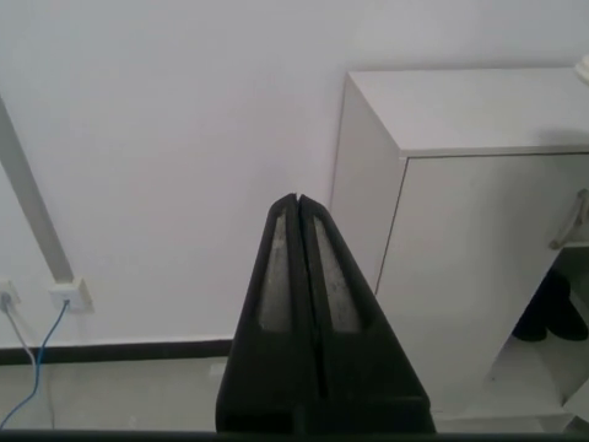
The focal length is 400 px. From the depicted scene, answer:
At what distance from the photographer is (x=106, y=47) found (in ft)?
1.868

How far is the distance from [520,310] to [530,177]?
0.882 ft

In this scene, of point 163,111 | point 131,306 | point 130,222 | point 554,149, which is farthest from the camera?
point 131,306

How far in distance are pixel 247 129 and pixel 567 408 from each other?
2.860 feet

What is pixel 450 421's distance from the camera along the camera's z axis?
0.904 m

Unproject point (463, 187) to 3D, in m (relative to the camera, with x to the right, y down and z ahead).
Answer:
(0.183, -0.037, 0.455)

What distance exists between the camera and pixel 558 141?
0.448 metres

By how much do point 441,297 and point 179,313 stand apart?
615mm

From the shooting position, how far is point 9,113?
606 millimetres

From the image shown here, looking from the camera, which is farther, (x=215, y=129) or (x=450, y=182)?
(x=215, y=129)

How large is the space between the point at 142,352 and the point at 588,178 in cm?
97.7

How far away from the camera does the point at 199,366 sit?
1027mm

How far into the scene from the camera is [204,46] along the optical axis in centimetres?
58.9

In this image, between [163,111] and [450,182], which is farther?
[163,111]

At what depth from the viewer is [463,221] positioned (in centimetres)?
48.8

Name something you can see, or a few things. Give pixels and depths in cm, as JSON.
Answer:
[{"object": "handle", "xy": [573, 219], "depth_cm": 51.0}, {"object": "cabinet", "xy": [475, 246], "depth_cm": 52.1}]

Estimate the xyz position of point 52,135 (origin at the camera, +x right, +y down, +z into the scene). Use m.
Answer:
(-0.400, -0.141, 0.636)

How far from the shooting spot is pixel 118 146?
2.178ft
